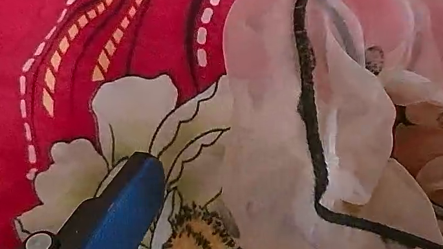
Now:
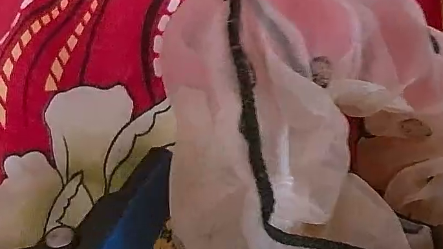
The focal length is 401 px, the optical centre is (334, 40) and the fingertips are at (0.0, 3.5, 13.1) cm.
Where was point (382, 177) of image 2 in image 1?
[415, 165]
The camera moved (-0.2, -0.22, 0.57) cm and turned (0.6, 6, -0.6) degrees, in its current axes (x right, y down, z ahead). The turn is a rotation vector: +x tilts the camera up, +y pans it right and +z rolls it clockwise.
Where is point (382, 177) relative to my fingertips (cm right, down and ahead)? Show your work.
In image 1: (415, 165)
Lens distortion: small
Corrected for the turn = (415, 165) rotated by (-0.6, -6, 0.6) degrees = (371, 168)
Disparity in x = 371 - 382 = -11 px
Pixels from centre = 371 - 334 = 37 px
Depth = (focal length * move right - pixels from centre * move ahead) / disparity = (401 * (-0.2) - 37 * 0.57) / (-11) = (-80.2 - 21.09) / (-11) = -101.29 / (-11) = 9.2 cm
Right of the camera ≈ 1.2 cm
Down from the camera ≈ 3.3 cm
From the fingertips = (right, down, depth) - fingertips = (1.2, 3.3, 9.2) - (0.0, 3.5, 13.1) = (1.2, -0.2, -3.9) cm
Would closing now pinch that exact spot? maybe
